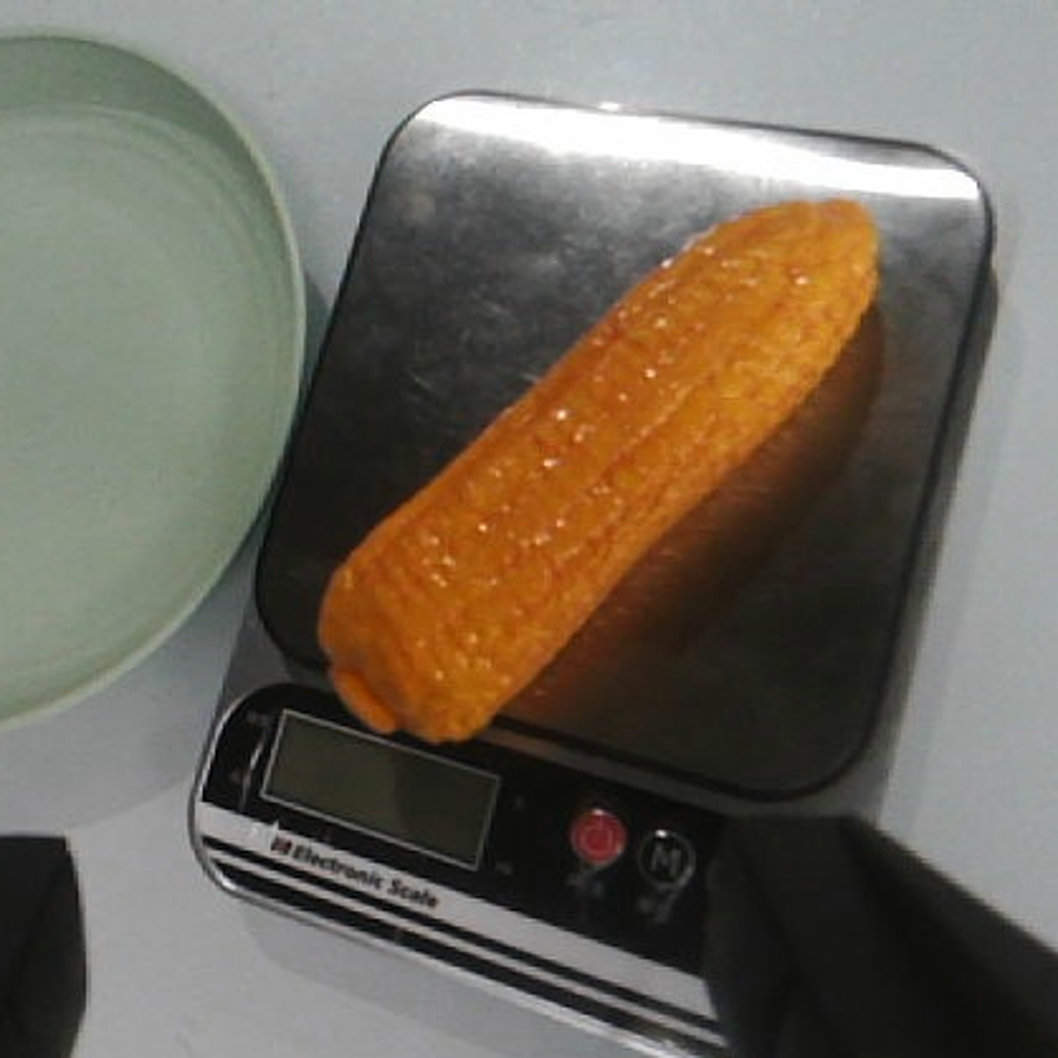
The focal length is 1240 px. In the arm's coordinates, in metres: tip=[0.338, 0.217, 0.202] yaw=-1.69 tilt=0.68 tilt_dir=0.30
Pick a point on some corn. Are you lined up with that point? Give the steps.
Corn: pixel (461, 596)
Where the gripper would land if lowered vertically: (637, 905)
Error right in the picture ≈ -0.021 m
Error up in the picture ≈ 0.057 m
Picture right, in the arm's axes = (cos(yaw), sin(yaw)) = (cos(-1.69), sin(-1.69)) = (-0.119, -0.993)
Picture up, in the arm's axes = (-sin(yaw), cos(yaw)) = (0.993, -0.119)
Move = error right × picture right + error up × picture up = -0.021 × (-0.119, -0.993) + 0.057 × (0.993, -0.119) = (0.059, 0.014) m
New position = tip + move = (0.338, 0.217) + (0.059, 0.014) = (0.397, 0.231) m
Distance to move = √(0.059² + 0.014²) = 0.061 m
Lined up (within 0.02 m)? 0.061 ≥ 0.02, so no
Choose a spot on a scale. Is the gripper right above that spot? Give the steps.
Scale: pixel (530, 859)
Where the gripper would land if lowered vertically: (637, 905)
Error right in the picture ≈ -0.022 m
Error up in the picture ≈ 0.009 m
Picture right, in the arm's axes = (cos(yaw), sin(yaw)) = (cos(-1.69), sin(-1.69)) = (-0.119, -0.993)
Picture up, in the arm's axes = (-sin(yaw), cos(yaw)) = (0.993, -0.119)
Move = error right × picture right + error up × picture up = -0.022 × (-0.119, -0.993) + 0.009 × (0.993, -0.119) = (0.012, 0.021) m
New position = tip + move = (0.338, 0.217) + (0.012, 0.021) = (0.350, 0.238) m
Distance to move = √(0.012² + 0.021²) = 0.024 m
Lined up (within 0.02 m)? 0.024 ≥ 0.02, so no
